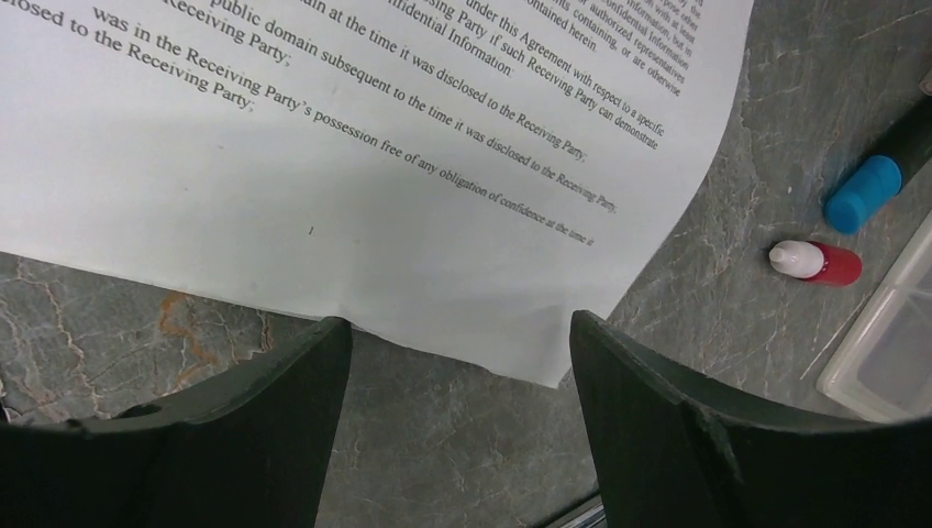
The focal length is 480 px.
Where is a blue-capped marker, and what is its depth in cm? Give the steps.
Pixel: (875, 184)
Edges: (873, 154), (905, 184)
Size in the image = sqrt((905 - 873)^2 + (184 - 154)^2) = 44 px
Actual size: about 2.1 cm
Depth = focal length * actual size / size in the image = 480 * 2.1 / 44 = 22.9 cm
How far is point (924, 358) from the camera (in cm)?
27.0
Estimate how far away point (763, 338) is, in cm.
26.1
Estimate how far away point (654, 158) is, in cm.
18.3
